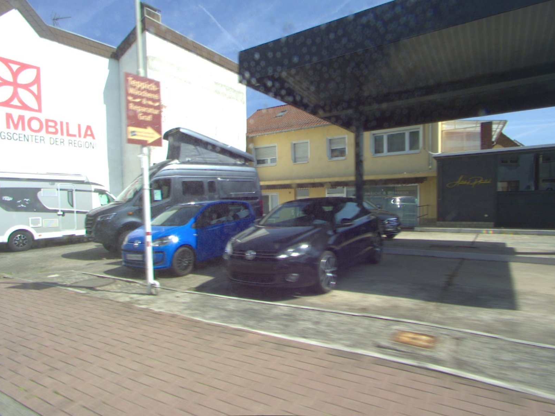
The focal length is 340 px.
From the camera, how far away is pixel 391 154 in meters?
19.0

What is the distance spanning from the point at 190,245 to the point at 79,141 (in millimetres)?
12559

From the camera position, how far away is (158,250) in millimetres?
7016

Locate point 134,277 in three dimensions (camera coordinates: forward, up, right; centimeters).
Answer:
(688, -137, -294)

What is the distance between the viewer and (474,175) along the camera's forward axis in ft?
45.3

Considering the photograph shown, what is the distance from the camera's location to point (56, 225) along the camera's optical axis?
43.8 feet

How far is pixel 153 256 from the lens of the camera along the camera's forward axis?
22.7 feet

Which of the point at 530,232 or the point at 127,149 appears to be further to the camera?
the point at 530,232

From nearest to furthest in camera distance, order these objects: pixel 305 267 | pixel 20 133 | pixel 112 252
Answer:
pixel 305 267 → pixel 112 252 → pixel 20 133

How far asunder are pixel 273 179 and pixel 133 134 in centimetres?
1716

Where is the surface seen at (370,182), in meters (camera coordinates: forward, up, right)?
(18.48, 1.31, 4.99)

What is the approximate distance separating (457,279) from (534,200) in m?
9.63

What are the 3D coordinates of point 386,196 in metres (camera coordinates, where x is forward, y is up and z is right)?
(19.07, 0.62, 6.04)

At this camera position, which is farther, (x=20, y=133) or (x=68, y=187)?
(x=20, y=133)

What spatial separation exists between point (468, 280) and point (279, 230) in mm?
3268

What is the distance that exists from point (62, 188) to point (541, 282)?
15.3 m

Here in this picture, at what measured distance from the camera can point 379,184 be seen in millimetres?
18257

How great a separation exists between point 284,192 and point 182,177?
38.3ft

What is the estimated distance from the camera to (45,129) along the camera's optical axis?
1554 cm

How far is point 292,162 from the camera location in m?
22.2

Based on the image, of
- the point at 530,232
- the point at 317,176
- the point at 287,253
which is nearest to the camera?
the point at 287,253

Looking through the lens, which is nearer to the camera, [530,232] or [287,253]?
[287,253]

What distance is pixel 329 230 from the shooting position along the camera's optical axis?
269 inches
